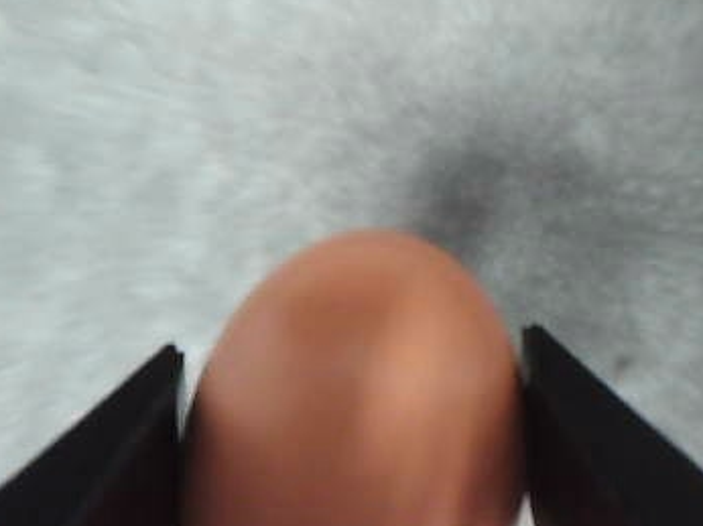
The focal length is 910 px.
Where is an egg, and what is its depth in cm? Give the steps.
Position in the image: (352, 480)
Endpoints: (185, 434), (521, 434)
Size in the image = 521 - 185 = 336 px
Real size ≈ 3.9 cm
Depth = focal length * real size / size in the image = 910 * 3.9 / 336 = 10.6 cm
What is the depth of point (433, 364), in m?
0.102
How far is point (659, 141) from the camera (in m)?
0.167
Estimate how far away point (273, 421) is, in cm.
10.0
